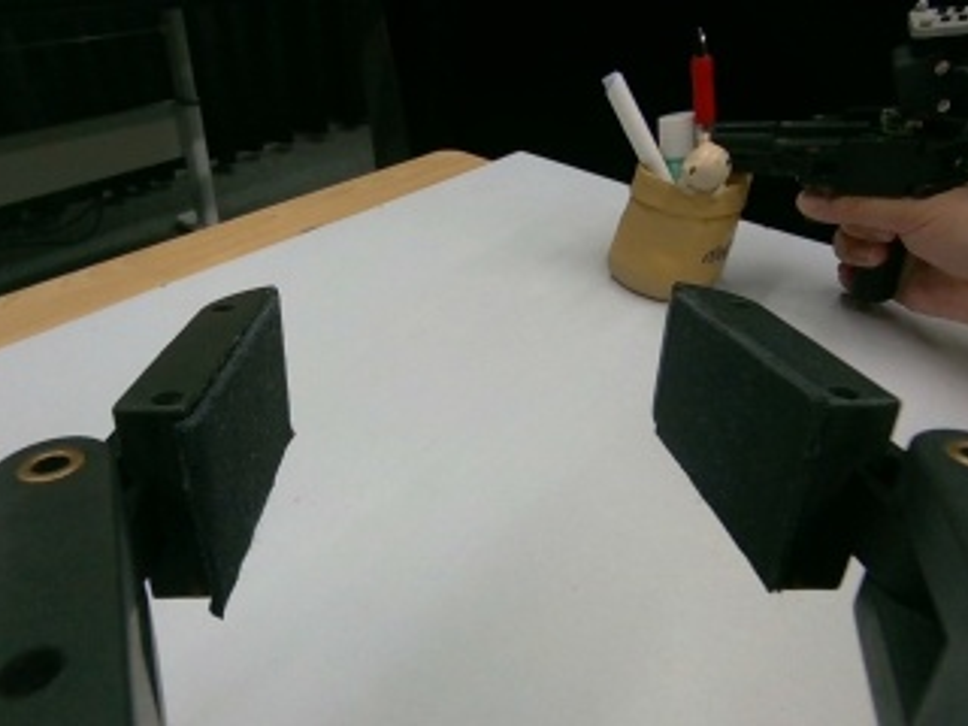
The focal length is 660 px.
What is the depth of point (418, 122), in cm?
155.5
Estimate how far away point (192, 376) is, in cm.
8.2
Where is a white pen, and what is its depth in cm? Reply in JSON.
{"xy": [630, 119], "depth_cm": 40.8}
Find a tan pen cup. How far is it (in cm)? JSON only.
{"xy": [676, 228], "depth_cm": 41.0}
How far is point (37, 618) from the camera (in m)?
0.052
